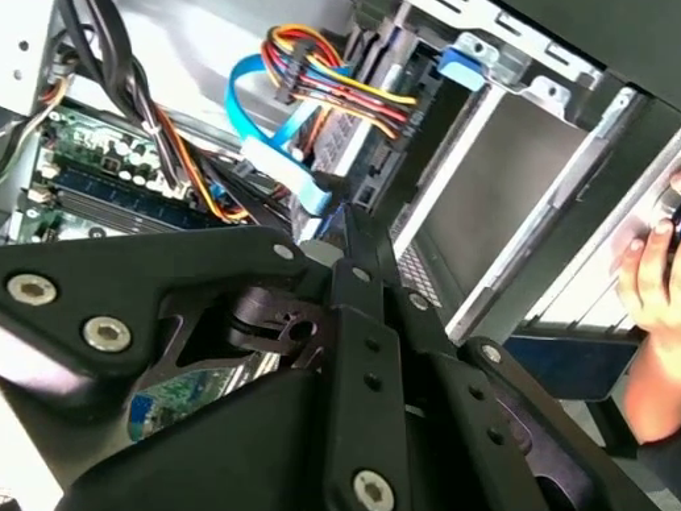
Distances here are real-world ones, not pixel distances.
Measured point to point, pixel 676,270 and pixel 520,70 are 29.4 centimeters apart.
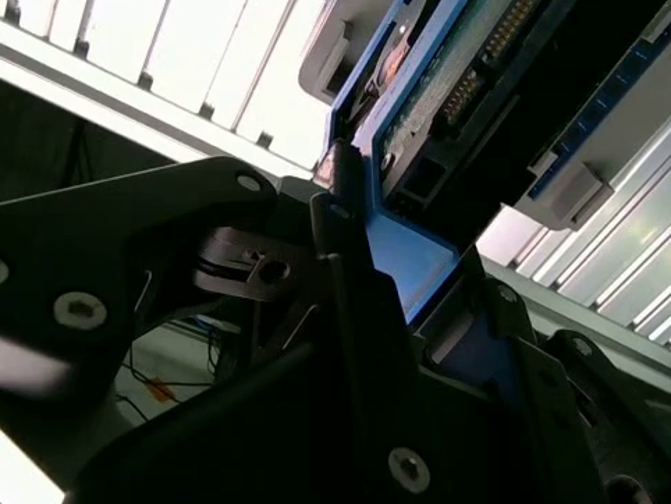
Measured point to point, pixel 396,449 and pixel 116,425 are 3.6 centimeters apart.
